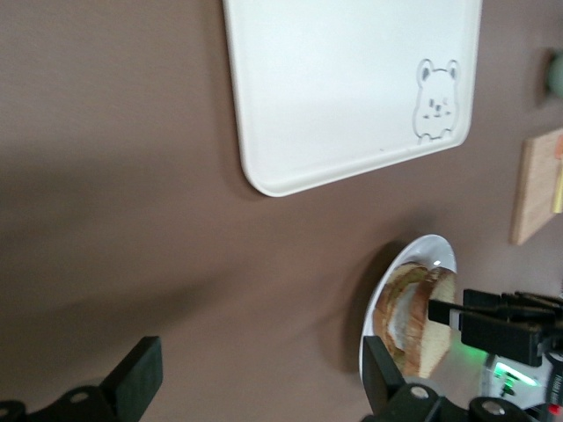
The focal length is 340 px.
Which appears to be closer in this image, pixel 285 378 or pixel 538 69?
pixel 285 378

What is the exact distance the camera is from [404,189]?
42.7 centimetres

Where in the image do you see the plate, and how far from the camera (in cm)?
[426, 250], 44.4 cm

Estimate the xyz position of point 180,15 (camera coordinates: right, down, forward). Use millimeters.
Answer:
(-66, -127, 215)

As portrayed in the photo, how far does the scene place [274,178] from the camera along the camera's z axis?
0.943ft

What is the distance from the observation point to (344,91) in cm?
32.0

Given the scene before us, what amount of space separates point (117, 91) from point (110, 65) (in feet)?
0.048

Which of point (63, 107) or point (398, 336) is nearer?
point (63, 107)

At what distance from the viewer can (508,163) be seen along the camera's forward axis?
0.649 meters

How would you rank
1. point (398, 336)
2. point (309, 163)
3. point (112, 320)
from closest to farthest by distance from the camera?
point (112, 320) → point (309, 163) → point (398, 336)

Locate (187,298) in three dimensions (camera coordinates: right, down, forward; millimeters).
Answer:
(-74, 64, 259)

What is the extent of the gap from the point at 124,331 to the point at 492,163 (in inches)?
24.57

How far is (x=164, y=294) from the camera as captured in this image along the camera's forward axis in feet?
0.806

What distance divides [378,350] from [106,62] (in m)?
0.207

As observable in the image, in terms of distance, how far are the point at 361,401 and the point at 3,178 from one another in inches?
18.69

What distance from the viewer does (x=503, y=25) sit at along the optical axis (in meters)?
0.519

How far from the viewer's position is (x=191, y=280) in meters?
0.258

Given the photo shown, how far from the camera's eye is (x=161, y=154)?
8.85 inches
